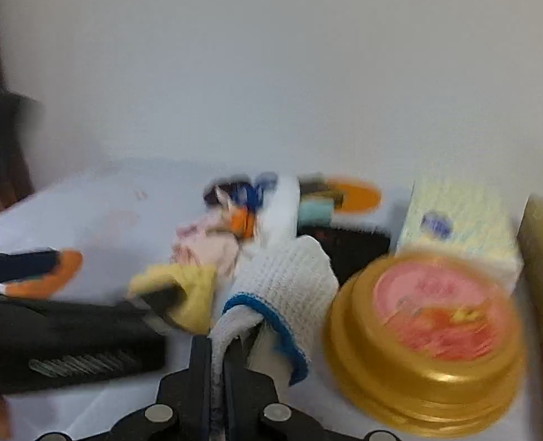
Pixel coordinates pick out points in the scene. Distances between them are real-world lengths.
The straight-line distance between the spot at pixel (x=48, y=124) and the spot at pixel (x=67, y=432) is 70 centimetres.
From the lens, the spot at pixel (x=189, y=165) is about 51 centimetres away.
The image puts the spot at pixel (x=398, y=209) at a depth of 37 centimetres.
